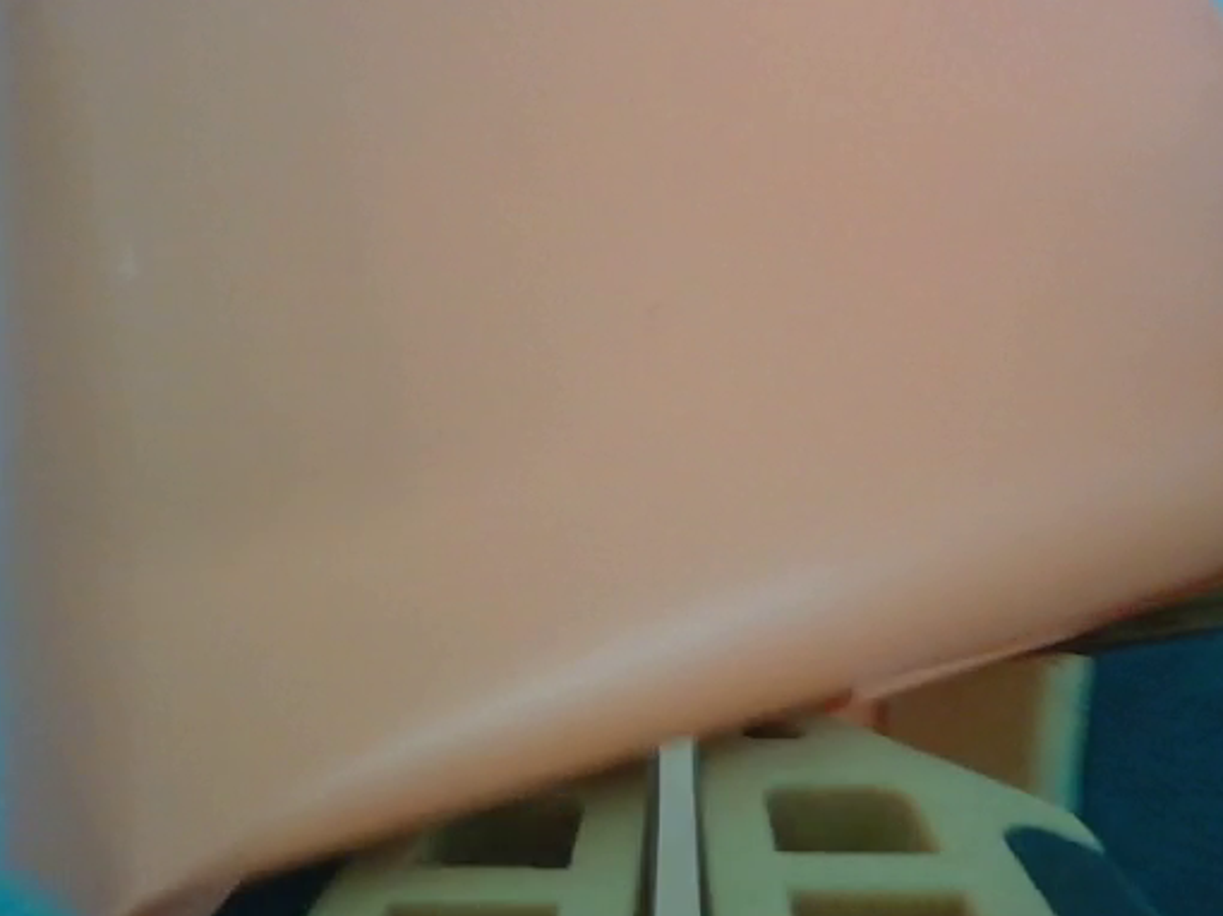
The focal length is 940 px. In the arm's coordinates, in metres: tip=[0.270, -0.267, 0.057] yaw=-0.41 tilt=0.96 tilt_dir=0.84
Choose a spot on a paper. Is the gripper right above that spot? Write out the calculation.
Paper: at (624, 296)
Where the gripper would land: (669, 725)
Offset right in the image: about -0.016 m
Offset up in the image: about 0.031 m
Image right, in the arm's axes = (cos(yaw), sin(yaw)) = (cos(-0.41), sin(-0.41)) = (0.917, -0.399)
Image up, in the arm's axes = (-sin(yaw), cos(yaw)) = (0.399, 0.917)
Move = offset right * image right + offset up * image up = -0.016 * (0.917, -0.399) + 0.031 * (0.399, 0.917) = (-0.002, 0.035) m
Goal = tip + move = (0.270, -0.267) + (-0.002, 0.035) = (0.268, -0.232) m
Length of the move = sqrt((-0.002)^2 + 0.035^2) = 0.035 m
Lined up (within 0.02 m)? 0.035 >= 0.02, so no
